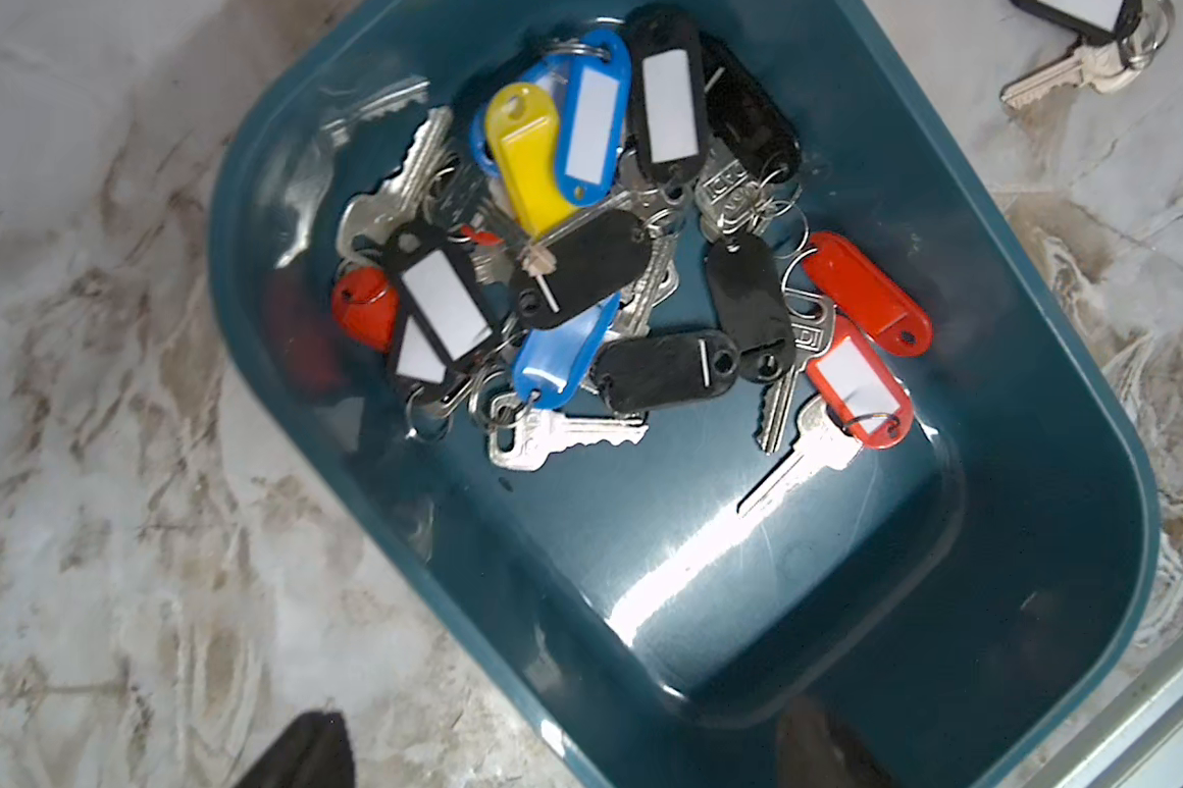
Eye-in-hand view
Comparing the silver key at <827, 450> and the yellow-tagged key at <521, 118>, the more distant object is the silver key.
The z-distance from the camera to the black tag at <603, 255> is 8 in.
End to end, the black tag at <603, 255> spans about 2 in.
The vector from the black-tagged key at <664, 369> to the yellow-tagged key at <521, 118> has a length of 3 in.
